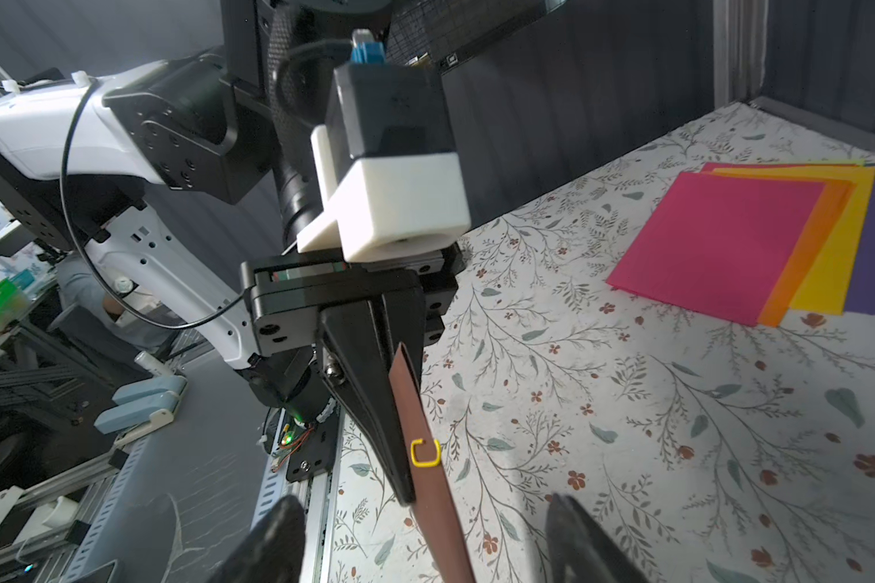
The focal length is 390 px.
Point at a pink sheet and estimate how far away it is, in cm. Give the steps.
Location: (705, 259)
Endpoints: (658, 206), (784, 267)
Size in pixels = √((784 - 658)² + (267 - 206)²) = 140 px
Real size ≈ 16.1 cm
Distance = focal length × real size / size in pixels = 390 × 16.1 / 140 = 44.9 cm
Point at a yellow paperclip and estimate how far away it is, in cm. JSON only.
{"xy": [432, 463], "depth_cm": 13.7}
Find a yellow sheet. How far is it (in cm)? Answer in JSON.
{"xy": [820, 295], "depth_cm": 36.1}
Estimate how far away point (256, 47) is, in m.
0.189
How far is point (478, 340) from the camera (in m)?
0.527
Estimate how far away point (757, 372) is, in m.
0.343
